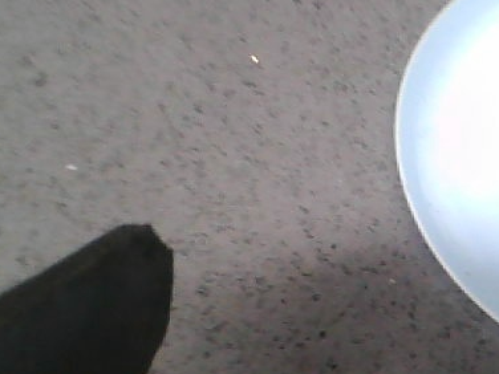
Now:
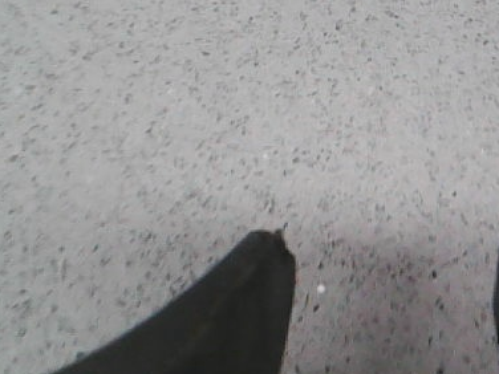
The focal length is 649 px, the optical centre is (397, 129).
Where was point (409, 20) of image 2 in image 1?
[267, 84]
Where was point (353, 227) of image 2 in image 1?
[239, 306]
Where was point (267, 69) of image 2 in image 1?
[133, 167]
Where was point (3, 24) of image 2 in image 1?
out of view
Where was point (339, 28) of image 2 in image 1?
[199, 109]
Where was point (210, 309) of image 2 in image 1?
on the gripper
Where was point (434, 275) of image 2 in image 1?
[326, 335]
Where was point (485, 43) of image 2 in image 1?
[344, 89]
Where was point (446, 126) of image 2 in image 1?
[318, 181]
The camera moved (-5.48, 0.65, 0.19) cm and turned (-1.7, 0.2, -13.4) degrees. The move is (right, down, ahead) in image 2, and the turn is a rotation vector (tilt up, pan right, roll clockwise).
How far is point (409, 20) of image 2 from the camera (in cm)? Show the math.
In image 1: (267, 84)
Lens distortion: small
Without the rotation = (267, 84) rotated by (1.7, -0.2, 13.4) degrees = (281, 35)
Shift in x = 281 - 409 = -128 px
Pixels from centre = 281 - 397 = -116 px
Depth = (focal length * move right - pixels from centre * move ahead) / shift = (649 * (-5.48) - (-116) * 0.19) / (-128) = (-3556.52 - (-22.04)) / (-128) = -3534.48 / (-128) = 27.6 cm
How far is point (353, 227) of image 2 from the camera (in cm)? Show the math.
In image 1: (239, 306)
Lens distortion: small
Without the rotation = (239, 306) rotated by (1.7, -0.2, 13.4) degrees = (203, 244)
Shift in x = 203 - 353 = -150 px
Pixels from centre = 203 - 397 = -194 px
Depth = (focal length * move right - pixels from centre * move ahead) / shift = (649 * (-5.48) - (-194) * 0.19) / (-150) = (-3556.52 - (-36.86)) / (-150) = -3519.66 / (-150) = 23.5 cm
